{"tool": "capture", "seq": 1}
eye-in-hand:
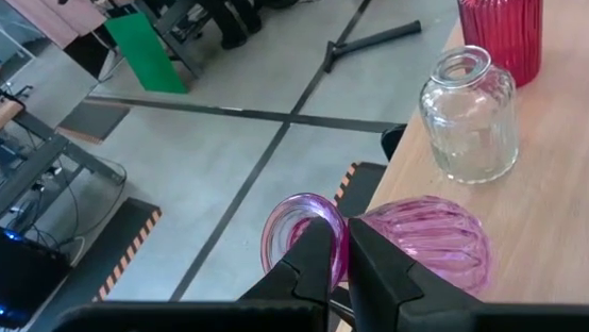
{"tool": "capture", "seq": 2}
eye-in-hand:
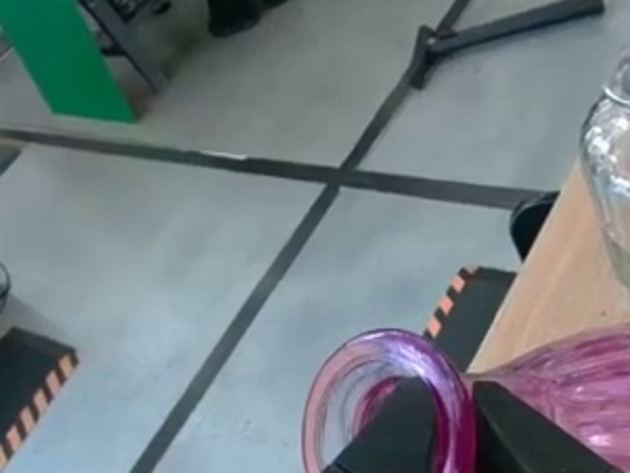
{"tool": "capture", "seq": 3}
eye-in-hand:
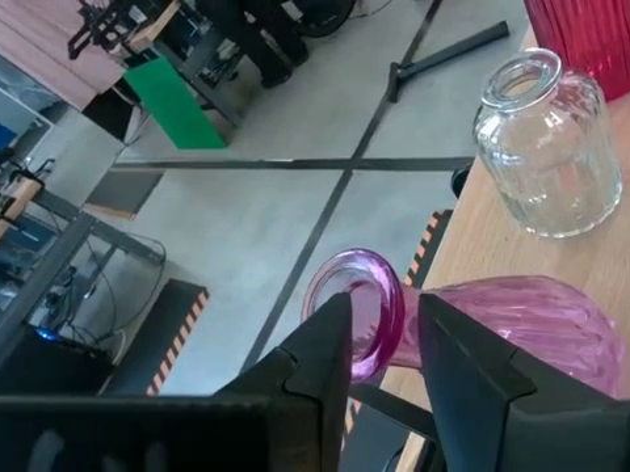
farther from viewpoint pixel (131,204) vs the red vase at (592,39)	pixel (131,204)
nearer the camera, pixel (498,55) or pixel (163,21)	pixel (498,55)
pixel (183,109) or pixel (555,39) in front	pixel (555,39)
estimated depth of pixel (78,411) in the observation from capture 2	6.8 feet
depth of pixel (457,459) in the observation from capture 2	0.3 feet
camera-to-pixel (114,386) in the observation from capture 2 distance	6.8 feet
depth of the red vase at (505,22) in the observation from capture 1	0.8 feet
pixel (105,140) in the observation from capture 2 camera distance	10.8 feet
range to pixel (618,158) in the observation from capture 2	0.7 feet
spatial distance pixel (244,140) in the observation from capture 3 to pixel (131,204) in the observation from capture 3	4.2 feet
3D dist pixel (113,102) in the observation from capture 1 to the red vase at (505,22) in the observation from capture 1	14.0 feet
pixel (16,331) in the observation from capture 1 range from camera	7.1 feet
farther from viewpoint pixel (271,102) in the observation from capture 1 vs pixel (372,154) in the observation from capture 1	pixel (271,102) in the observation from capture 1
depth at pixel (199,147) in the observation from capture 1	8.3 feet
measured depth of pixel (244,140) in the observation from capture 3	10.2 feet
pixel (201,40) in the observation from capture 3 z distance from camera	10.2 feet
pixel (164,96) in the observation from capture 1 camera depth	11.1 feet
